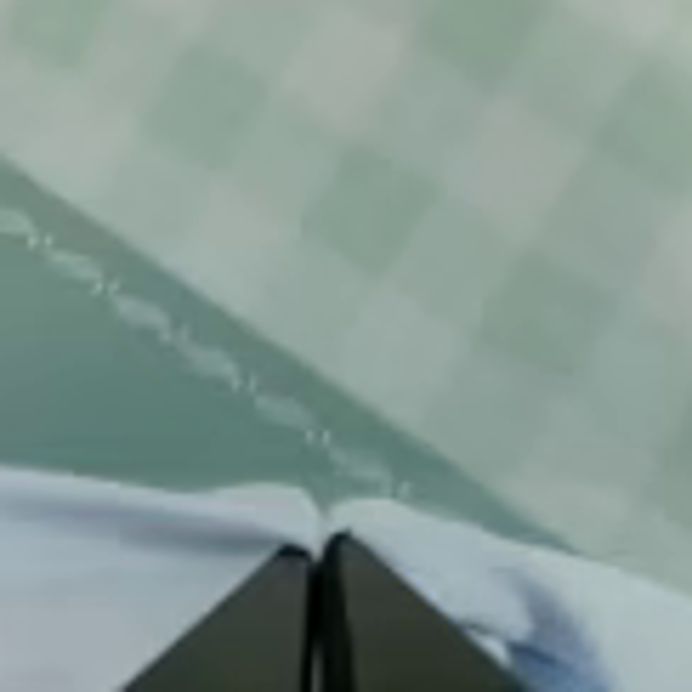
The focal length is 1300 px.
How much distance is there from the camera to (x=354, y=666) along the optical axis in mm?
154

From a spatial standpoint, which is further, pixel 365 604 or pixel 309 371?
pixel 309 371

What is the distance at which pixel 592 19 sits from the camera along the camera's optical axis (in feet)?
1.588

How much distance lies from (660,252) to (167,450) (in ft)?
0.658

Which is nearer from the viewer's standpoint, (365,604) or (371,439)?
(365,604)

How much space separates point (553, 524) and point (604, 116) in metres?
0.150

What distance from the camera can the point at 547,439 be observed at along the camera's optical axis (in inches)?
18.61

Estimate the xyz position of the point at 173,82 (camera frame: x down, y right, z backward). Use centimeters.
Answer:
(-10.6, -6.9, -51.7)

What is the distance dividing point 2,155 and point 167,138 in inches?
2.85

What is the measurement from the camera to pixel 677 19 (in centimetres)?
47.7

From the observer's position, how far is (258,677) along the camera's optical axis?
142mm

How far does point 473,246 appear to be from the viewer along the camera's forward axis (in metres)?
0.487

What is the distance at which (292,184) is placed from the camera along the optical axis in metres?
0.505

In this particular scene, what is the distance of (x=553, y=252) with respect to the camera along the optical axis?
47.9 cm

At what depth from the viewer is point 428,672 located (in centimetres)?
14.5

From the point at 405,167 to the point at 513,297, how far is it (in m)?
0.065

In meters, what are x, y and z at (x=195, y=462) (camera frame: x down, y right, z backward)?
(0.045, -0.058, -0.503)

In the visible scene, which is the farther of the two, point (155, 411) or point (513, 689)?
point (155, 411)

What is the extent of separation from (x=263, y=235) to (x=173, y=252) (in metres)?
0.037

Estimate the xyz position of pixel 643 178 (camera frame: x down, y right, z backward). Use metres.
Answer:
(-0.061, 0.108, -0.474)

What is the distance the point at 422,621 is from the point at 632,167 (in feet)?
1.125
